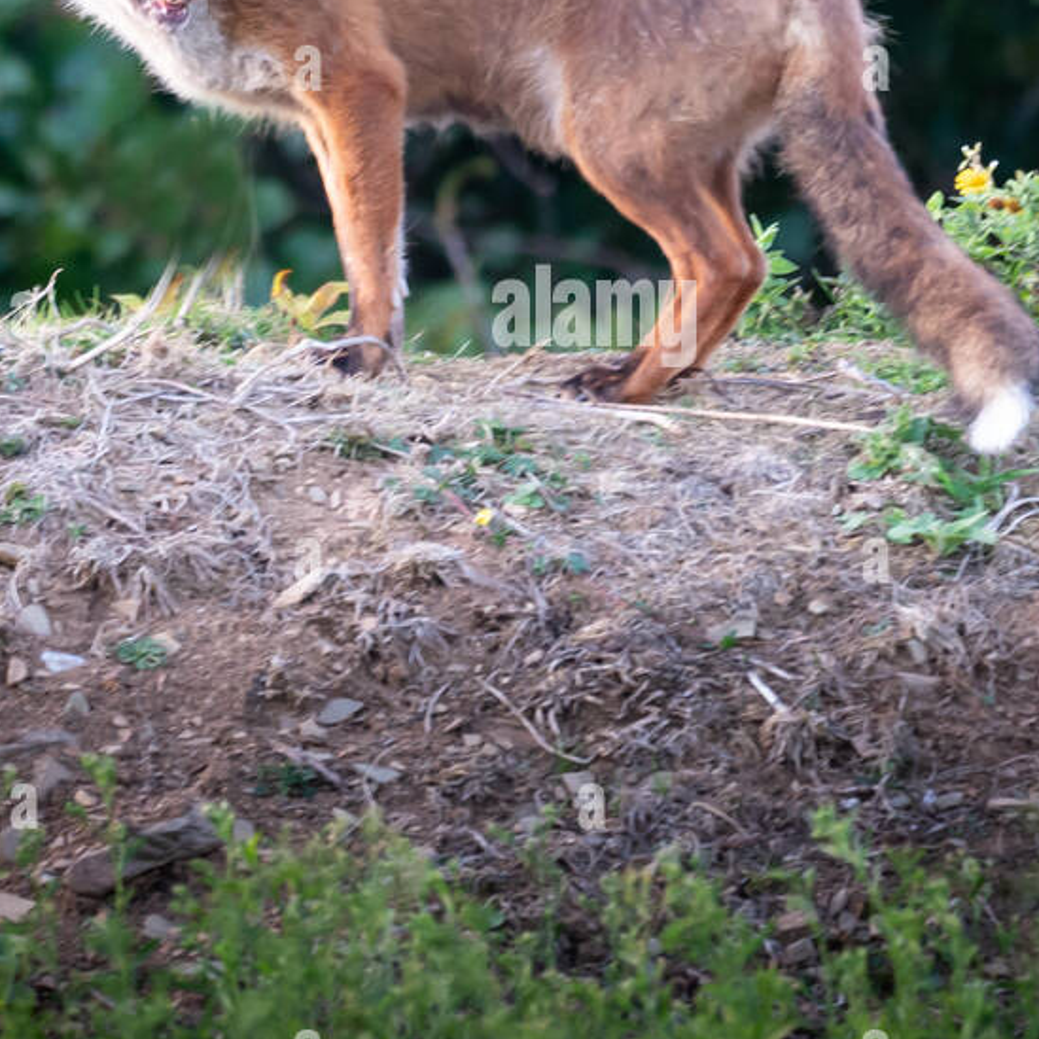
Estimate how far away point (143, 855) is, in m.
3.936
